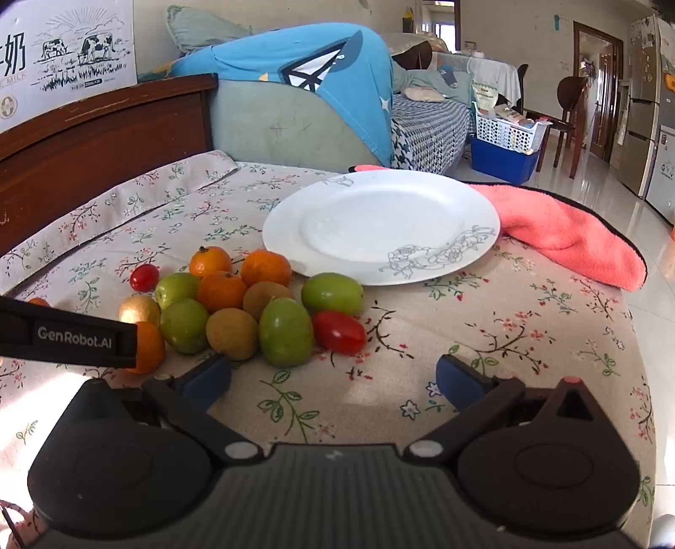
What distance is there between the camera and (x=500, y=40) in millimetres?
2941

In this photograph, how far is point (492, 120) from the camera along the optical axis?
1.38 m

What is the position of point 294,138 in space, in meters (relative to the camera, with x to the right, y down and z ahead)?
(-0.060, -0.227, 0.450)

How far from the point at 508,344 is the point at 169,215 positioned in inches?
14.59

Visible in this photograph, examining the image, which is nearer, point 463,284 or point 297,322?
point 297,322

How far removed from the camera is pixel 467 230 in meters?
0.23

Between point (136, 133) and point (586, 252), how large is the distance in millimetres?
565

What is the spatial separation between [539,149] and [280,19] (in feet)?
4.89

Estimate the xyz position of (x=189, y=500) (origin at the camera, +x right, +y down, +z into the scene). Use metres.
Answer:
(-0.024, 0.036, 0.039)

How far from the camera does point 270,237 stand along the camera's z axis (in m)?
0.26

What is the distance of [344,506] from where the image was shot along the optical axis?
42mm

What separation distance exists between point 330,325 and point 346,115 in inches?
13.63

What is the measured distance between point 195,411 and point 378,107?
16.72 inches

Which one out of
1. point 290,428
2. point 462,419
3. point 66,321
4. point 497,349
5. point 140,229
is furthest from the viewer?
point 140,229

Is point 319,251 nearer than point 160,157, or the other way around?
point 319,251

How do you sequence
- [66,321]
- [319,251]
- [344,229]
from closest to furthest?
[66,321] < [319,251] < [344,229]

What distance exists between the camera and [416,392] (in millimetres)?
144

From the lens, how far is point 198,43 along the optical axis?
57.0 centimetres

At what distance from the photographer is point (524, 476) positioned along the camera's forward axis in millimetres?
42

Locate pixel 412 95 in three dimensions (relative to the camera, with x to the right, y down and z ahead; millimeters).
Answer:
(408, -969, 1372)

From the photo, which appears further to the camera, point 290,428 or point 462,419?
point 290,428

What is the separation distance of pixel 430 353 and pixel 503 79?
2524 millimetres

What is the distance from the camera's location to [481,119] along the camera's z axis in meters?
1.44
